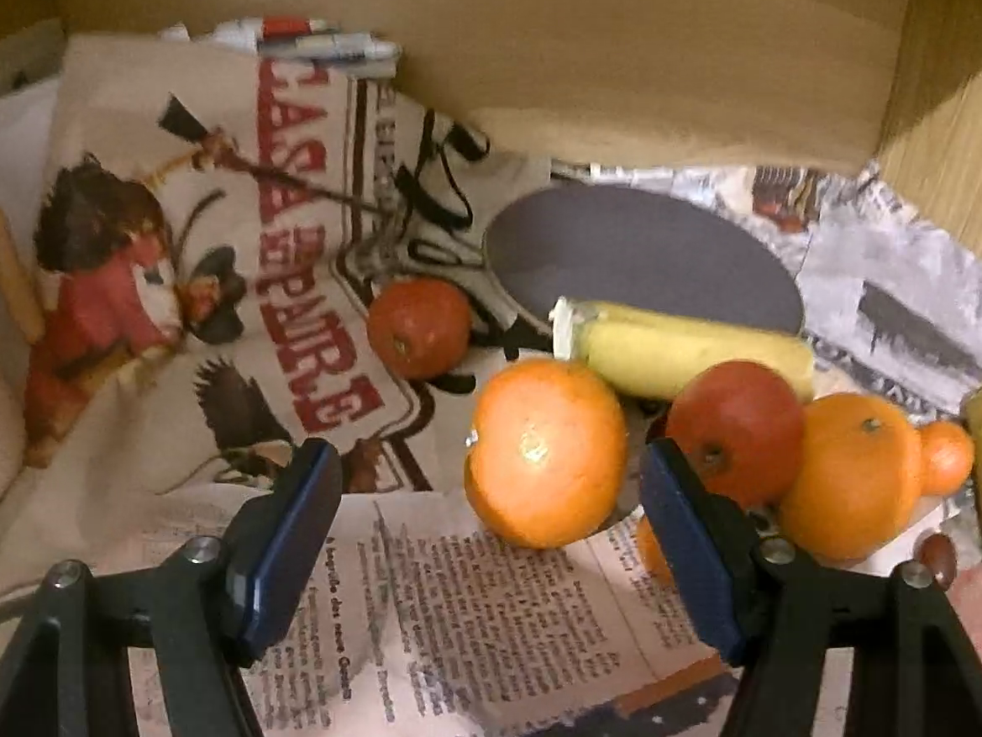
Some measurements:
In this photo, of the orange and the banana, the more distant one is the banana.
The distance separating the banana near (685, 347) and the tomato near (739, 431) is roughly 46 mm.
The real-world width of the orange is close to 47 mm.
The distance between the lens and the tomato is 139 mm.
